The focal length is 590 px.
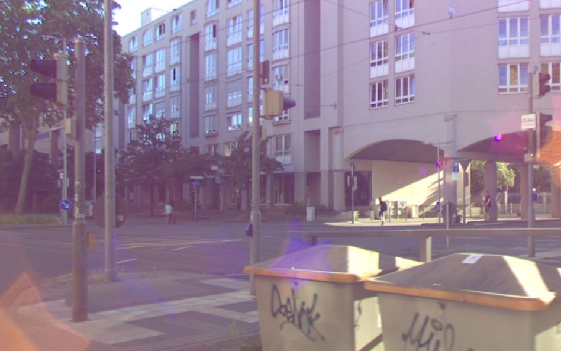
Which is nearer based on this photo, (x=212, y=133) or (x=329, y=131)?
(x=329, y=131)

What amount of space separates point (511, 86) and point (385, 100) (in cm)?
911

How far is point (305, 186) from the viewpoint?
148 feet

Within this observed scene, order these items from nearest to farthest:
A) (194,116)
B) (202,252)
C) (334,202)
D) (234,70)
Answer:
(202,252) → (334,202) → (234,70) → (194,116)

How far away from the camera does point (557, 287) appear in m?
8.89

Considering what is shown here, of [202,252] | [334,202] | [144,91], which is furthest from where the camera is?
[144,91]

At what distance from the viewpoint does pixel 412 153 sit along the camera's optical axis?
43385mm

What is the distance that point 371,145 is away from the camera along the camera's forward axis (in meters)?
39.5

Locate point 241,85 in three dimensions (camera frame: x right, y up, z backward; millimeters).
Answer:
(-3207, 7565, -52223)

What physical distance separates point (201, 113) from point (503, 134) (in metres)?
32.3

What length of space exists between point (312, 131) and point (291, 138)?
8.27ft

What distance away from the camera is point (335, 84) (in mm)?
41752

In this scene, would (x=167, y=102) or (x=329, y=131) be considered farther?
(x=167, y=102)

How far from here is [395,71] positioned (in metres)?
38.0

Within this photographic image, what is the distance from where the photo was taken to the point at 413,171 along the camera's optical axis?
1813 inches

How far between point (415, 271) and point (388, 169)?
110 feet

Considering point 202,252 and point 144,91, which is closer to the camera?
point 202,252

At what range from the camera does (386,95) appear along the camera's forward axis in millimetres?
40532

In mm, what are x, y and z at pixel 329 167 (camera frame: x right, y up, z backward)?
(3637, 521, -42483)

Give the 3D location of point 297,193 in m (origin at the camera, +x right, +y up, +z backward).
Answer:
(1.44, -1.36, -45.27)

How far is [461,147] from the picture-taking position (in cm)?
3370

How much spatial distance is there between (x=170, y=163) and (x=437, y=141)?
1142 inches

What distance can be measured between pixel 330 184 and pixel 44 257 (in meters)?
27.7
